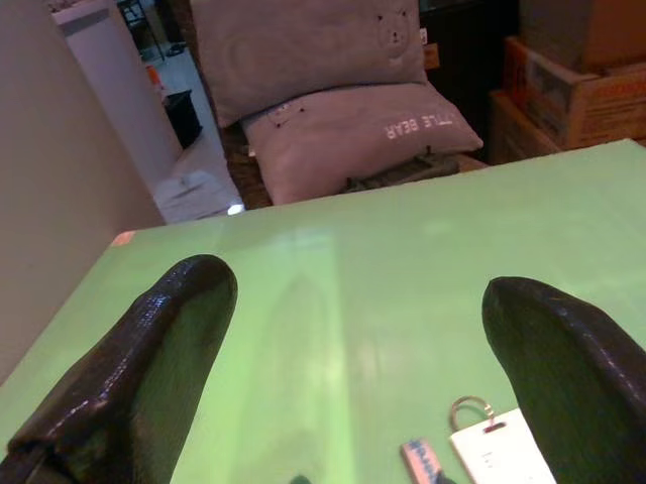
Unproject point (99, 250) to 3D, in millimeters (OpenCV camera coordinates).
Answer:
(-272, 6, 487)

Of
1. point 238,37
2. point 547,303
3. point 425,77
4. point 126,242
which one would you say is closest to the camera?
point 547,303

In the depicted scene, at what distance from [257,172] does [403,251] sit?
506 mm

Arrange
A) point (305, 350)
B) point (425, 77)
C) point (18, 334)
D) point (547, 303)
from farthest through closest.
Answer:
point (425, 77)
point (18, 334)
point (305, 350)
point (547, 303)

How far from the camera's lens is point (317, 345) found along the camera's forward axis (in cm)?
31.2

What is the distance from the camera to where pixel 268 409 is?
0.903 ft

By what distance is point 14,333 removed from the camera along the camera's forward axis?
0.36 meters

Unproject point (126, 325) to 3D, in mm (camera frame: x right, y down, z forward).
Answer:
(-33, 13, 68)

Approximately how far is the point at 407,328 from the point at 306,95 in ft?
1.87

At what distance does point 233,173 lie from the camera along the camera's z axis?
0.84 meters

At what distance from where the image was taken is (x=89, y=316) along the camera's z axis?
0.40 m

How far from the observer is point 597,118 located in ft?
2.71

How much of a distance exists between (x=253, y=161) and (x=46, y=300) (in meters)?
0.48

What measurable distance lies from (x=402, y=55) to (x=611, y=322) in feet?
2.58

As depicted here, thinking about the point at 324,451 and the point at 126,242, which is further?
the point at 126,242

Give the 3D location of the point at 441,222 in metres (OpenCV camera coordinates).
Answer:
(0.113, -0.022, 0.406)

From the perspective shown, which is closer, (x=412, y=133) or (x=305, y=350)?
(x=305, y=350)

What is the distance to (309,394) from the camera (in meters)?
0.28

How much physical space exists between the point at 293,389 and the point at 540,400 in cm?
22.4

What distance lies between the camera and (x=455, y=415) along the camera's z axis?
245 millimetres

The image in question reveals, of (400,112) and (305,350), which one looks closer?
(305,350)

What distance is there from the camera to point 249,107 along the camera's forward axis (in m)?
0.75

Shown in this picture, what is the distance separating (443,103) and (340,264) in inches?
20.82
